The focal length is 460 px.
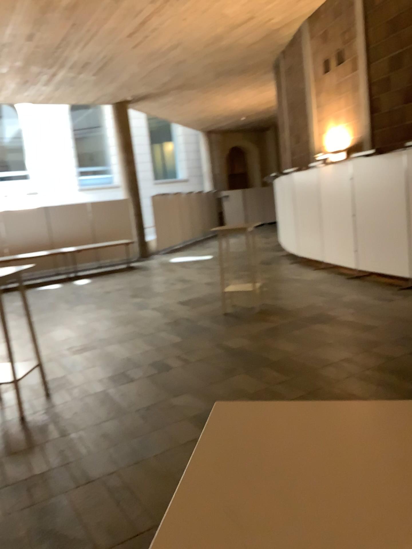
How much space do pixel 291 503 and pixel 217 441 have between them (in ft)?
0.62

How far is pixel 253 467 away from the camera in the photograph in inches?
26.6

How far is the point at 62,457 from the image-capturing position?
3049 millimetres

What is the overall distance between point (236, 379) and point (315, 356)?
0.81 meters

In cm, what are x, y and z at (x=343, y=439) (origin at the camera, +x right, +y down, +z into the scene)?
(22, 27, 72)

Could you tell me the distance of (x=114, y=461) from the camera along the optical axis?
2932mm

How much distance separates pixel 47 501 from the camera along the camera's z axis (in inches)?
101

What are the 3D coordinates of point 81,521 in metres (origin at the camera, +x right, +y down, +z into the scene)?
(-0.64, 1.30, 2.38)

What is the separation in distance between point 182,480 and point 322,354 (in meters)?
3.85

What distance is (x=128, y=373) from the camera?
4.39m

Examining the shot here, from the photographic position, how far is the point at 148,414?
11.7ft

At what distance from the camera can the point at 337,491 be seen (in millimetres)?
604

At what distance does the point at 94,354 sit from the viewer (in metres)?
4.95

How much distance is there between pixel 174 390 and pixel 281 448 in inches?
132

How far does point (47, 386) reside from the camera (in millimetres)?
4234

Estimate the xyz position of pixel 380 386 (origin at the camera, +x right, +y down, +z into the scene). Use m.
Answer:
(1.34, 0.90, 3.54)
